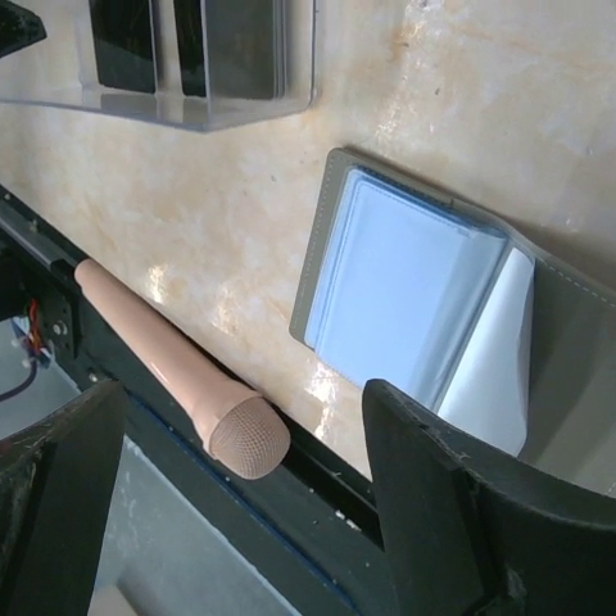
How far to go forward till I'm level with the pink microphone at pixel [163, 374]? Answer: 128 millimetres
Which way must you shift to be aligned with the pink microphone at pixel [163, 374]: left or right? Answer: left
